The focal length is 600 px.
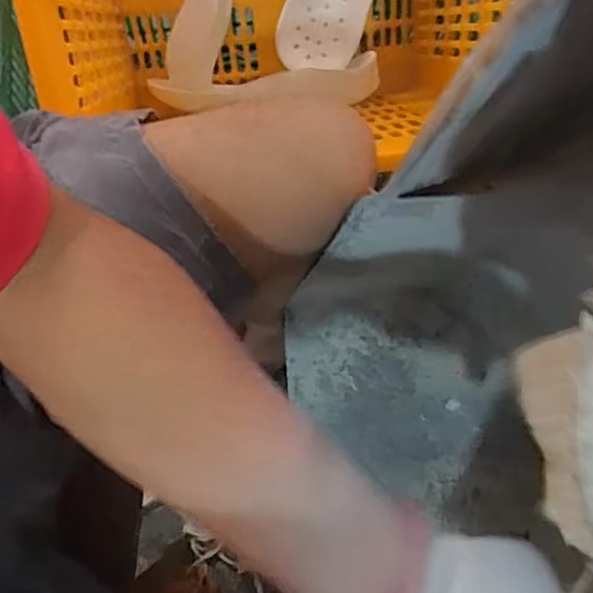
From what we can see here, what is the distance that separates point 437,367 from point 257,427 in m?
0.398

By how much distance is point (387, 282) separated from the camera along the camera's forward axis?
2.042 ft

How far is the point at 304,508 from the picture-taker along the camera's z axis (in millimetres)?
270

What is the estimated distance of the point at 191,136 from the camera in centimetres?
40.0

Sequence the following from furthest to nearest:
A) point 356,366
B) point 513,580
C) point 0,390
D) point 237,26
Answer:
point 237,26, point 356,366, point 0,390, point 513,580

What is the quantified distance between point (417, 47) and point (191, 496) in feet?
2.632

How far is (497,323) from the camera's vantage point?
2.111 ft

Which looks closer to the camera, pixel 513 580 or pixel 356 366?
pixel 513 580

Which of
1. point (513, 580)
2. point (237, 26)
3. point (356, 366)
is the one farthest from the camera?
point (237, 26)

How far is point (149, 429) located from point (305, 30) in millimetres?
743

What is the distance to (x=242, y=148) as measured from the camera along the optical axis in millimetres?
389

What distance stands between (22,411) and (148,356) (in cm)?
17.1

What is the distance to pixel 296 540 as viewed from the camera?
0.270m

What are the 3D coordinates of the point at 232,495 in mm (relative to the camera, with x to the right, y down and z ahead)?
(-28, 88, 272)

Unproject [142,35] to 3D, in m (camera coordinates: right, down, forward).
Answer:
(-0.225, -0.382, 0.866)

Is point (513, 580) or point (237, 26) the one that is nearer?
point (513, 580)

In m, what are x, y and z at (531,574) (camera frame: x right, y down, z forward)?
(0.106, 0.126, 0.278)

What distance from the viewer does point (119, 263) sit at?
0.943 ft

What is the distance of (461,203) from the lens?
415mm

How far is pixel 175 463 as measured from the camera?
274mm

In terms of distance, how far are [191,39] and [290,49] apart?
145mm

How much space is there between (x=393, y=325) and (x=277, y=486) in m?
0.380

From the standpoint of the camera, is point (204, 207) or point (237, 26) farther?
point (237, 26)
